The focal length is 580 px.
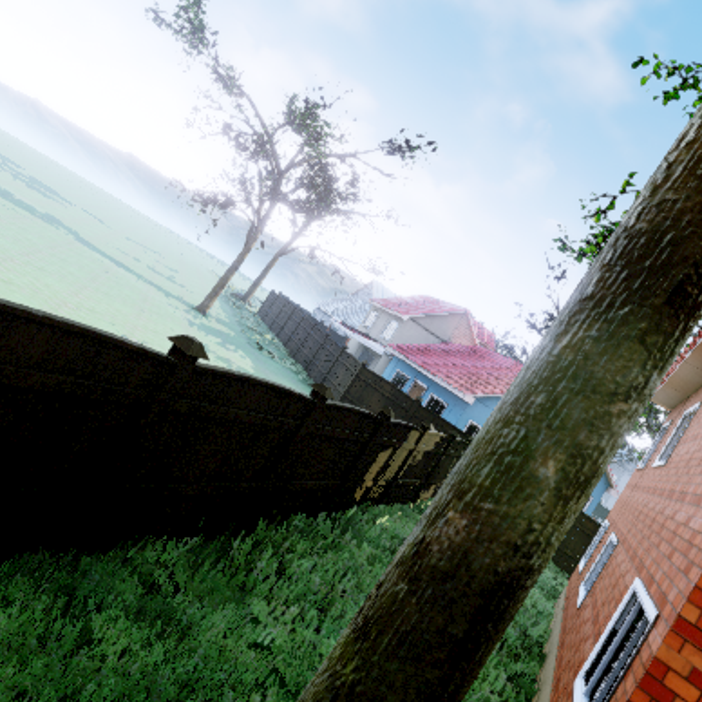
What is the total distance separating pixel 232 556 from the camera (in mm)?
7948

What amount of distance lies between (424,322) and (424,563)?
4211 centimetres

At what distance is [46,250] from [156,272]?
1609cm

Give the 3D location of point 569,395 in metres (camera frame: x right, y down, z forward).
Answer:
(1.04, 0.20, 2.64)

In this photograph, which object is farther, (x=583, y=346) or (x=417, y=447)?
(x=417, y=447)

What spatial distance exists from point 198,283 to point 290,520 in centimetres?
3917

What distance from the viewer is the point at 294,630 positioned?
7459mm

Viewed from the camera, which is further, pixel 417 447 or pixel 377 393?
pixel 377 393

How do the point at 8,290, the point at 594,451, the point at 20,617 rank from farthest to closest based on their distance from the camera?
the point at 8,290, the point at 20,617, the point at 594,451

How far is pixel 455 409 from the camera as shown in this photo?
88.6 feet

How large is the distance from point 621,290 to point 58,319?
12.8 feet

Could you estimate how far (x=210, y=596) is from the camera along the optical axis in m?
6.82

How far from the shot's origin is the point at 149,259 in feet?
137

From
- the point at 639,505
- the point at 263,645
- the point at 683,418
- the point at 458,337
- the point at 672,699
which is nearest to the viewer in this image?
the point at 672,699

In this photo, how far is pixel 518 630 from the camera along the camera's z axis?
1119 cm

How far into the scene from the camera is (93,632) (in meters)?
5.58

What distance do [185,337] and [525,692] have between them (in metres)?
8.00

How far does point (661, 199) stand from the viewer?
102 inches

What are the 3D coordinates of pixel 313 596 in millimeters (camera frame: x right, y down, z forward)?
(-432, 3246, 8048)

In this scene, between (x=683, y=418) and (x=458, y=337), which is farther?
(x=458, y=337)

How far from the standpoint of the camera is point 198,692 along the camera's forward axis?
535 cm

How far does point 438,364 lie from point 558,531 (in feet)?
93.5

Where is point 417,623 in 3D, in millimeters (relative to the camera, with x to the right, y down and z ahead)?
(332, 1279, 2803)
